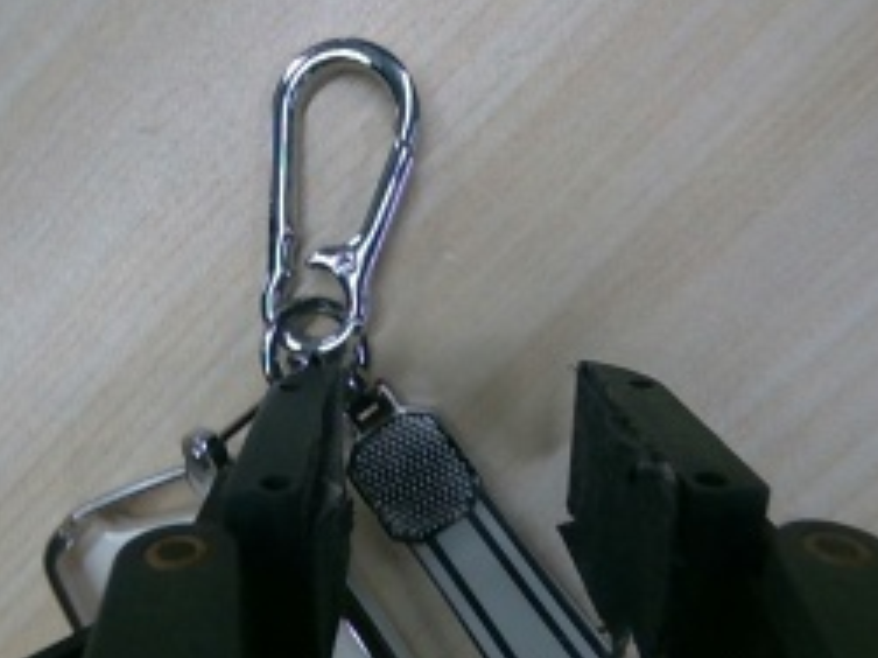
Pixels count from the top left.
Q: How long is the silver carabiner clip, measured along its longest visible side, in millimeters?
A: around 46 millimetres
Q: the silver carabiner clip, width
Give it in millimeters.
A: around 18 millimetres
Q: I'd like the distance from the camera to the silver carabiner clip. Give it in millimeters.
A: around 111 millimetres
